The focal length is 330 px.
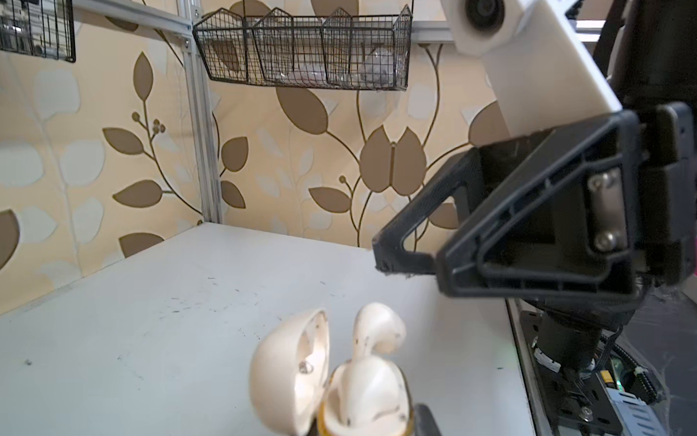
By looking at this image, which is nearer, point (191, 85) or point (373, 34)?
point (373, 34)

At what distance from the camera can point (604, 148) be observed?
135mm

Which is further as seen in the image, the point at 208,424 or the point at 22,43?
the point at 22,43

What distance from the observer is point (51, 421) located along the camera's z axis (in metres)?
0.318

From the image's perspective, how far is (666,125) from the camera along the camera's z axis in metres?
0.131

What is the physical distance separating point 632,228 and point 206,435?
360mm

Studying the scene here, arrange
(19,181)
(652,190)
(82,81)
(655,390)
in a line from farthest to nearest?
1. (82,81)
2. (19,181)
3. (655,390)
4. (652,190)

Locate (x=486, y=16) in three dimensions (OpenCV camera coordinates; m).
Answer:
(0.067, -0.090, 0.158)

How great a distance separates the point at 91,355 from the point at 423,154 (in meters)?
0.613

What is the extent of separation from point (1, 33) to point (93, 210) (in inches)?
12.51

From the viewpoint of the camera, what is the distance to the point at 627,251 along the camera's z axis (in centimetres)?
13.3

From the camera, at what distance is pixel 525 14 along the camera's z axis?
0.145m

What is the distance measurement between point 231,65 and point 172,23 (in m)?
0.126

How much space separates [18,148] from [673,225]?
2.380ft

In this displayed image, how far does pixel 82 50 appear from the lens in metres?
0.575

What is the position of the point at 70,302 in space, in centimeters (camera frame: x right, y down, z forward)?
(-41.0, 11.9, 50.1)

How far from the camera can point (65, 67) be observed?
55.4 cm

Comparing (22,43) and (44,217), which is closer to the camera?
(22,43)

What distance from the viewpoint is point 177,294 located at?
1.729 ft

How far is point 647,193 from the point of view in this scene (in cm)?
13.5

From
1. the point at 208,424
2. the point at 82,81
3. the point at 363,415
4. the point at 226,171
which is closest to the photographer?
the point at 363,415

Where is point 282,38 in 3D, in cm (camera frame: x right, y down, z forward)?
(-12.7, -32.9, 67.1)

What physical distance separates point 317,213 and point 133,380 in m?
0.500
